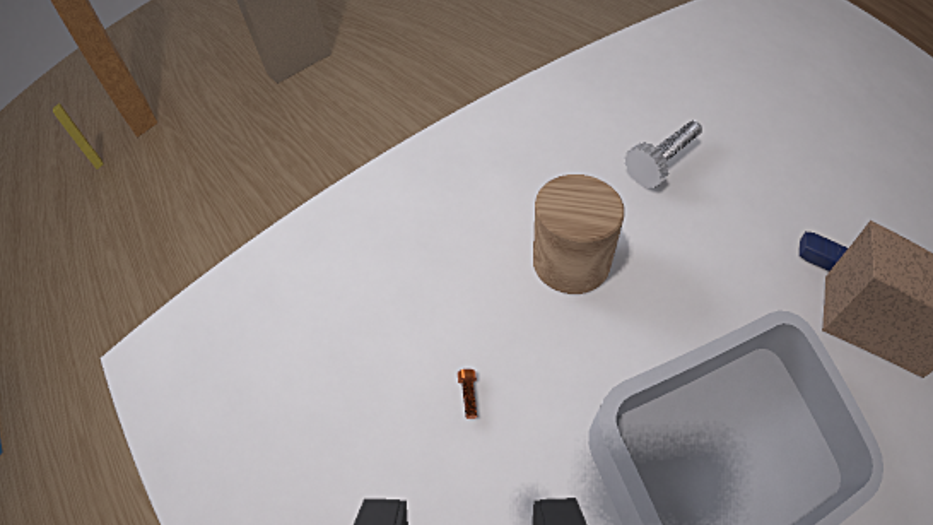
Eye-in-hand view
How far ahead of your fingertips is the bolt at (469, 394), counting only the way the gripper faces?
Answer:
0.139 m or so.
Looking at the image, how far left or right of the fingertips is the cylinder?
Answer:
It's 0.050 m to the right.
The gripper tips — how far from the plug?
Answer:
0.284 m from the fingertips.
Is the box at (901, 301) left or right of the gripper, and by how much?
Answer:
Estimate: 0.226 m to the right.
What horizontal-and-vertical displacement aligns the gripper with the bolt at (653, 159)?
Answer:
Just 0.112 m to the right and 0.094 m up.
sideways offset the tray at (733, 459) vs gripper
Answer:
It comes to 0.130 m to the right.
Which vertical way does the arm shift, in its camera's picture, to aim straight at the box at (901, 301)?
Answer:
Shift up.
